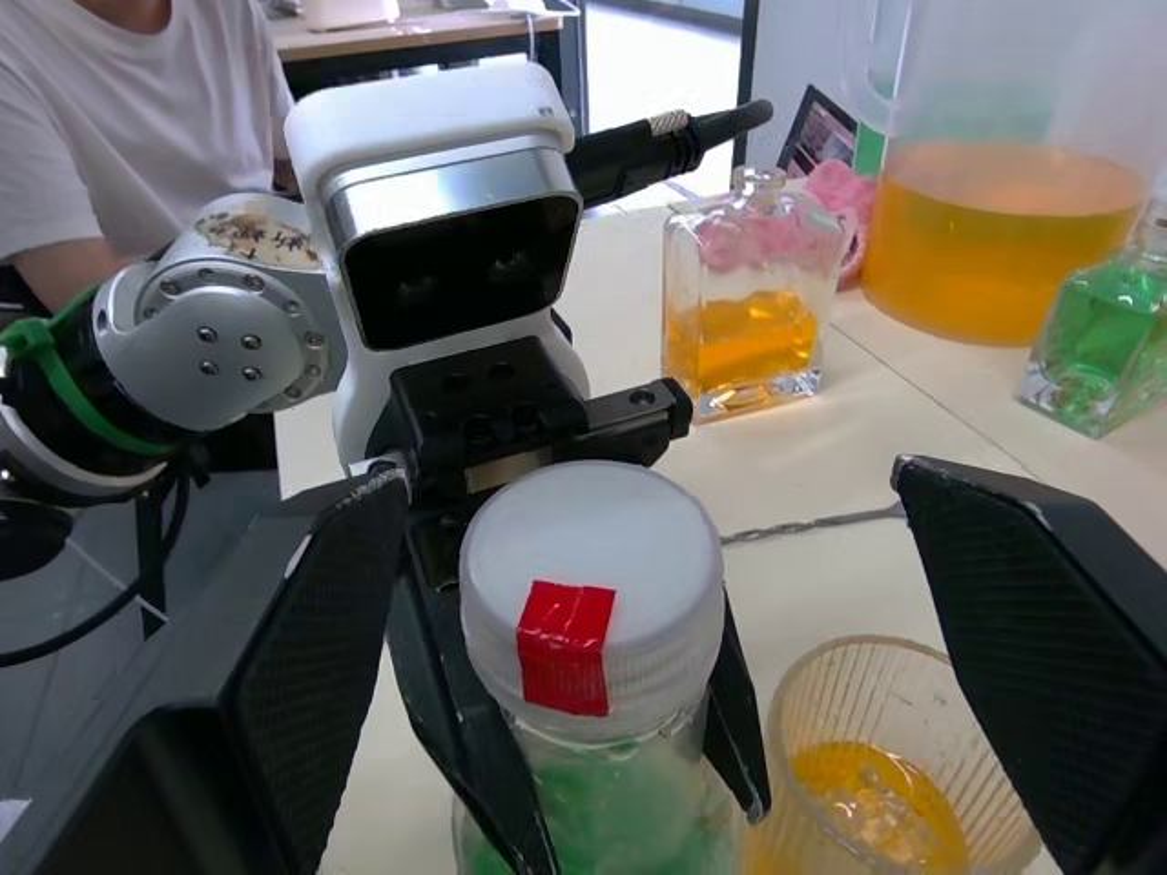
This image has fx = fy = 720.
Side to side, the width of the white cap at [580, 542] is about 3 cm.
